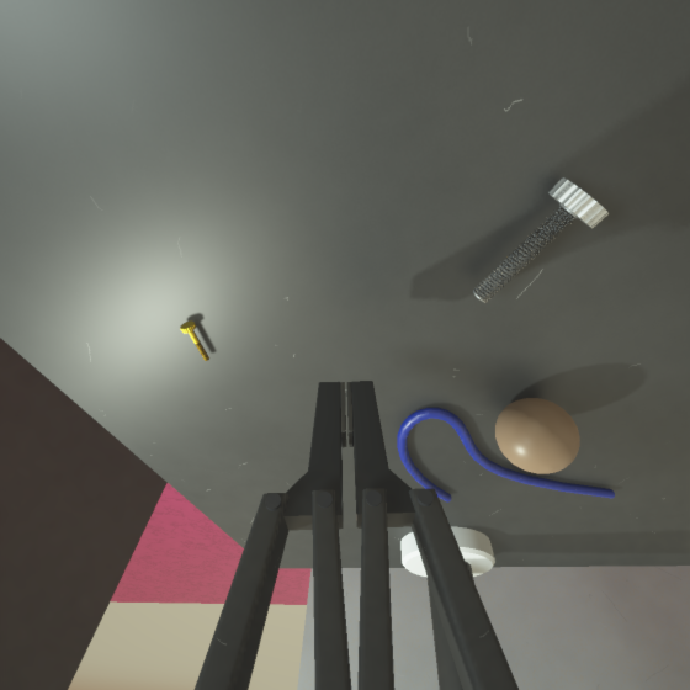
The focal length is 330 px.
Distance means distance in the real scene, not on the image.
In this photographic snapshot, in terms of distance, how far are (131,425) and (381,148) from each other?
23.7cm

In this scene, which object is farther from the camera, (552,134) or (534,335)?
(534,335)

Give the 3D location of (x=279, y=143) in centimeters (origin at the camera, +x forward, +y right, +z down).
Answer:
(11.3, -2.3, -7.0)

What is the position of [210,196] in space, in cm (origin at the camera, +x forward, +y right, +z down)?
(12.6, -5.2, -5.7)

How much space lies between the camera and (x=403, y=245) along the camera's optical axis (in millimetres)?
135

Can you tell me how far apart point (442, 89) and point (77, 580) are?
617 mm

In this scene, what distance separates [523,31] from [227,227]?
114mm

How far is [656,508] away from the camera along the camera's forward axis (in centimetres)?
26.7

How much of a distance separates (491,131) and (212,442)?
242 mm

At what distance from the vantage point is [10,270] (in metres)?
0.15

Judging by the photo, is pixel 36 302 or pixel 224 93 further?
pixel 36 302

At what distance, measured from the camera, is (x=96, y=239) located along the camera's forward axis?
0.462 feet

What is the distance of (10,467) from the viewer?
0.37m

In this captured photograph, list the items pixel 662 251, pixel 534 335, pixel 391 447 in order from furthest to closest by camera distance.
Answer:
pixel 391 447
pixel 534 335
pixel 662 251

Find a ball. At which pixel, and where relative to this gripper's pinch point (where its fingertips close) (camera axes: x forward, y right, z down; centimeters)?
(537, 435), offset (2.4, 9.5, 2.6)

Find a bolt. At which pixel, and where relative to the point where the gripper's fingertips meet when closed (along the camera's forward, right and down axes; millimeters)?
[535,243], offset (-19, 68, -56)

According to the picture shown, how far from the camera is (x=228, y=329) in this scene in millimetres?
169

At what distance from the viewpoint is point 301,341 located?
17.2 cm

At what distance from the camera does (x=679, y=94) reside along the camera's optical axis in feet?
0.33
